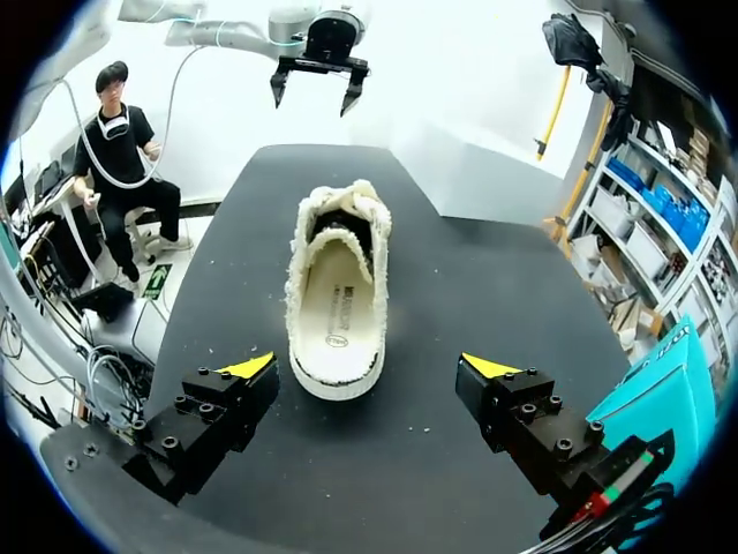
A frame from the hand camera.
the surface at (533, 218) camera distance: 453 mm.
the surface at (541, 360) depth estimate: 223 mm.
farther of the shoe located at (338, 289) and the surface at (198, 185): The surface at (198, 185).
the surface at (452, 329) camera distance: 243 mm.
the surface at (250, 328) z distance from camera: 207 mm.
